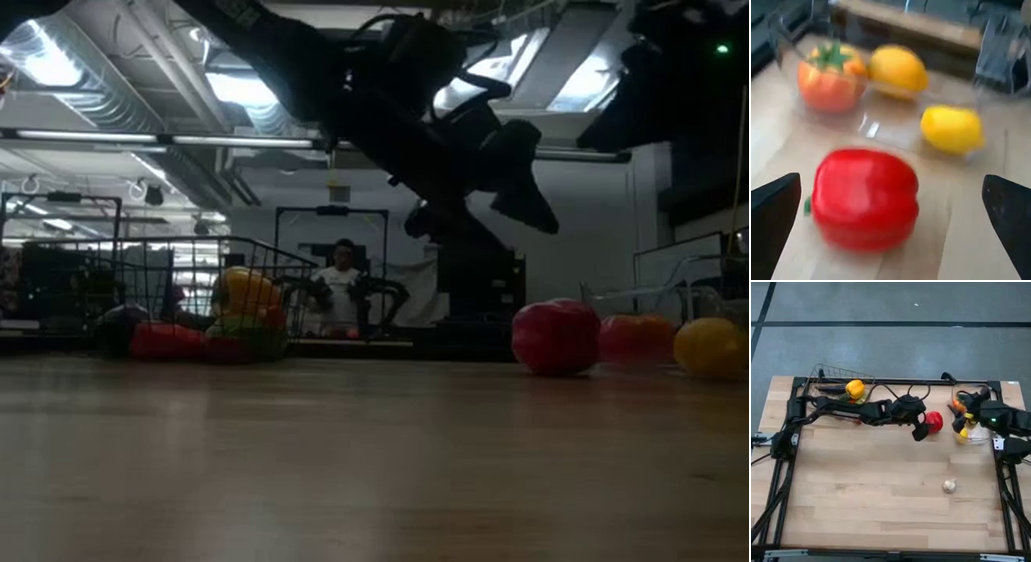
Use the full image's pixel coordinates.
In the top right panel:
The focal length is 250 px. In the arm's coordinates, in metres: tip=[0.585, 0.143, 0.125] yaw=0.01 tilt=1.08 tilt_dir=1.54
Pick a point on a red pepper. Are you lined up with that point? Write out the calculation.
Red pepper: pixel (864, 197)
Spot straight below the gripper: (867, 269)
Error right in the picture ≈ -0.007 m
Error up in the picture ≈ 0.026 m
Picture right, in the arm's axes = (cos(yaw), sin(yaw)) = (cos(0.01), sin(0.01)) = (1.000, 0.010)
Picture up, in the arm's axes = (-sin(yaw), cos(yaw)) = (-0.010, 1.000)
Move = error right × picture right + error up × picture up = -0.007 × (1.000, 0.010) + 0.026 × (-0.010, 1.000) = (-0.007, 0.026) m
Goal = tip + move = (0.585, 0.143) + (-0.007, 0.026) = (0.578, 0.169) m
Distance to move = √((-0.007)² + 0.026²) = 0.027 m
Lined up (within 0.02 m)? 0.027 ≥ 0.02, so no
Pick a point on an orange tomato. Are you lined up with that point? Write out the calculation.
Orange tomato: pixel (829, 78)
Spot straight below the gripper: (867, 269)
Error right in the picture ≈ -0.044 m
Error up in the picture ≈ 0.163 m
Picture right, in the arm's axes = (cos(yaw), sin(yaw)) = (cos(0.01), sin(0.01)) = (1.000, 0.010)
Picture up, in the arm's axes = (-sin(yaw), cos(yaw)) = (-0.010, 1.000)
Move = error right × picture right + error up × picture up = -0.044 × (1.000, 0.010) + 0.163 × (-0.010, 1.000) = (-0.046, 0.163) m
Goal = tip + move = (0.585, 0.143) + (-0.046, 0.163) = (0.539, 0.306) m
Distance to move = √((-0.046)² + 0.163²) = 0.169 m
Lined up (within 0.02 m)? 0.169 ≥ 0.02, so no
